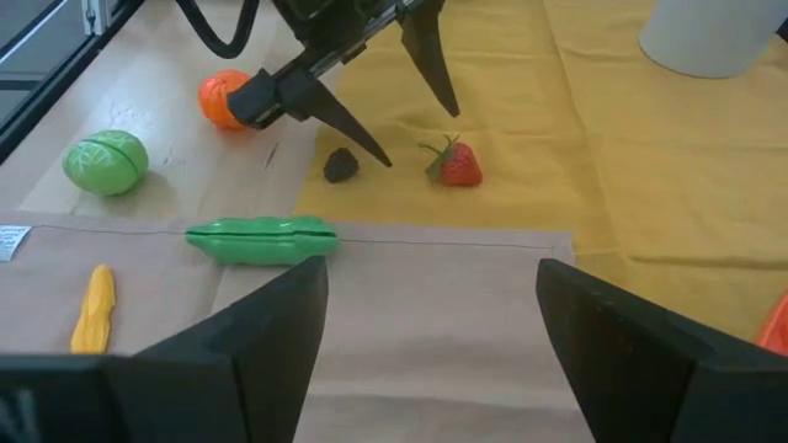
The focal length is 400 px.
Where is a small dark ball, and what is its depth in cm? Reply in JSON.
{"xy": [340, 167], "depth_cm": 30.1}
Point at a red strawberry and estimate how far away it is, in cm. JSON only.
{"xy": [456, 171], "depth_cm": 29.0}
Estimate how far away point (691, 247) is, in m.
0.264
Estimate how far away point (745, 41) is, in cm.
34.4
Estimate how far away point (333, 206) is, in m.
0.294
